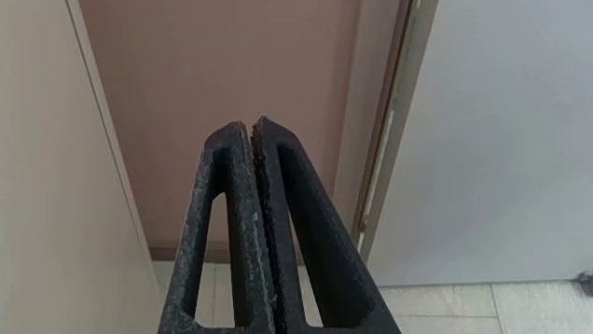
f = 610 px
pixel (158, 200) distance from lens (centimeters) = 80.1
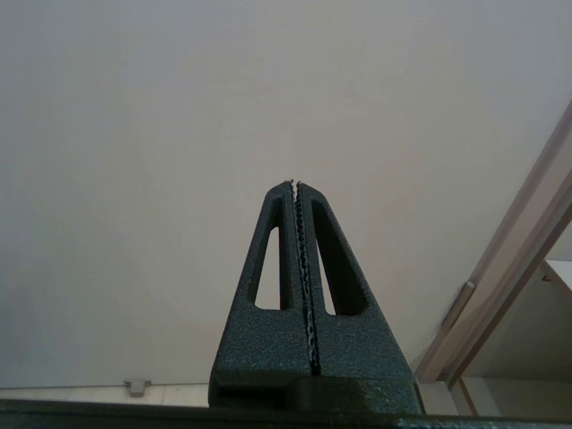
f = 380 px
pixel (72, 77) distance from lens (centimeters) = 42.0
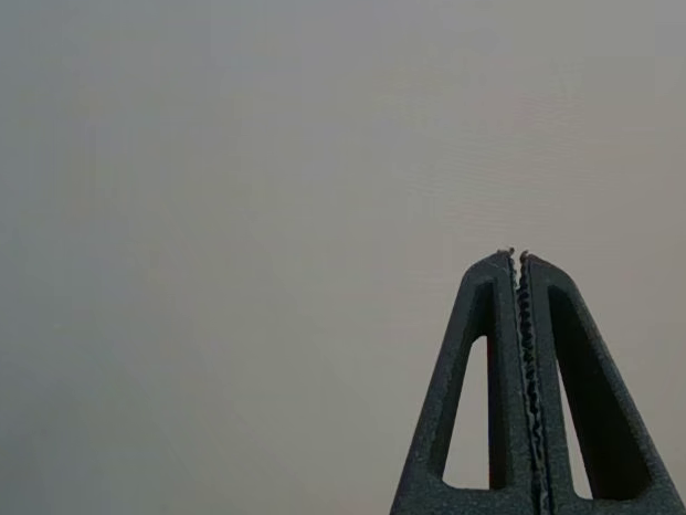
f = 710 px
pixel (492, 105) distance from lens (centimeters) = 45.9
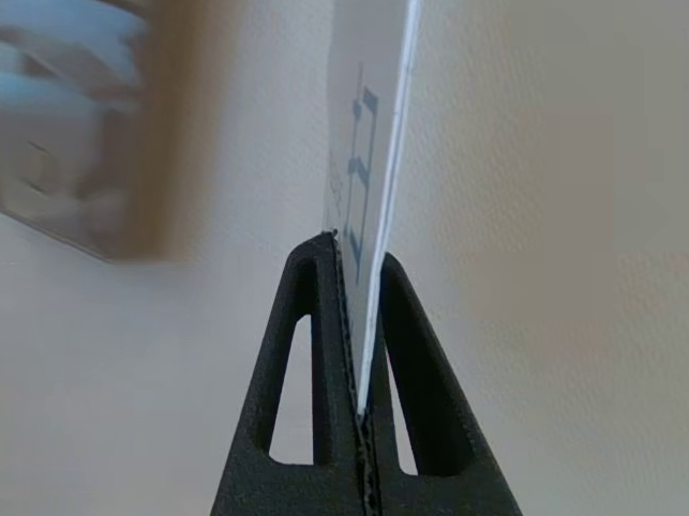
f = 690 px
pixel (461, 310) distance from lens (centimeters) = 16.5
